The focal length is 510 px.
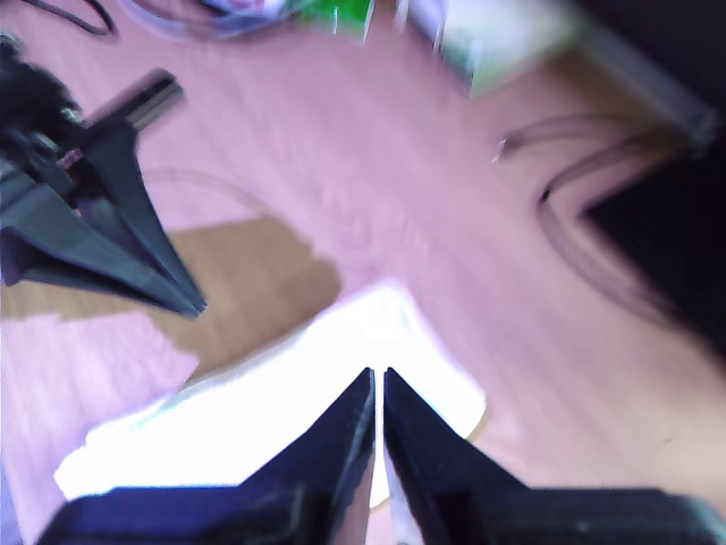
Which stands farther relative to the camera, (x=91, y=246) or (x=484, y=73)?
(x=484, y=73)

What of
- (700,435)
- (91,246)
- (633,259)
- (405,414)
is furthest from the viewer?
(633,259)

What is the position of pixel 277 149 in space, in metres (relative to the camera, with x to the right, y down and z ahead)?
(-0.084, -0.113, 0.462)

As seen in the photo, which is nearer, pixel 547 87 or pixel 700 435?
pixel 700 435

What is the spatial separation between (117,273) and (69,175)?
44mm

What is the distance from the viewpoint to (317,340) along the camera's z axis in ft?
1.211

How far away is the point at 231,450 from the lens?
13.04 inches

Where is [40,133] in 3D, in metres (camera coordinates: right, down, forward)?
(-0.132, -0.057, 0.205)

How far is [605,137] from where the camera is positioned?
46.6 cm

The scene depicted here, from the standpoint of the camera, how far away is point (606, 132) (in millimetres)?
469

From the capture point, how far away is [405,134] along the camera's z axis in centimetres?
47.0

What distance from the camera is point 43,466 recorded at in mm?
327

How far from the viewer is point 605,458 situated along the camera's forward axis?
32.8cm

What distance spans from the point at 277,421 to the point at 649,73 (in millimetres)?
452

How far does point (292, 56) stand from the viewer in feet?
1.721

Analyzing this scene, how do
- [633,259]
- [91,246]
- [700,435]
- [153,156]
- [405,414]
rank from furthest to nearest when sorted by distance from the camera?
[153,156] > [633,259] > [700,435] > [91,246] > [405,414]

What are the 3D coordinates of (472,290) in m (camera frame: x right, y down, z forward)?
(0.077, 0.011, 0.389)

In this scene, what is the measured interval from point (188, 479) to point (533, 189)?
342mm

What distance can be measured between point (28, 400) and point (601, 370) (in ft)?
1.284

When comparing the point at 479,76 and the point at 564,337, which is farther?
the point at 479,76

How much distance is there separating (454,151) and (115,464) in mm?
356

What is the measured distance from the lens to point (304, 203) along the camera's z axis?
432mm

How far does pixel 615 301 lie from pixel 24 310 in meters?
0.439
